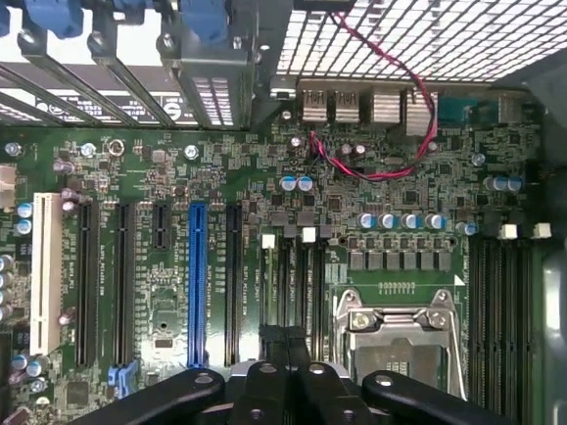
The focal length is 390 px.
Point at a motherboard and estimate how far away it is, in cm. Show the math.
Location: (165, 243)
Endpoints: (7, 272), (494, 246)
Size in pixels = sqrt((494 - 7)**2 + (272 - 246)**2) = 488 px
True size ~ 27.9 cm
Distance from the camera = focal length * true size / size in pixels = 390 * 27.9 / 488 = 22.3 cm
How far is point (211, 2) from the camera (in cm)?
9.9
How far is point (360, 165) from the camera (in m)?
0.227
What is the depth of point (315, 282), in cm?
22.2
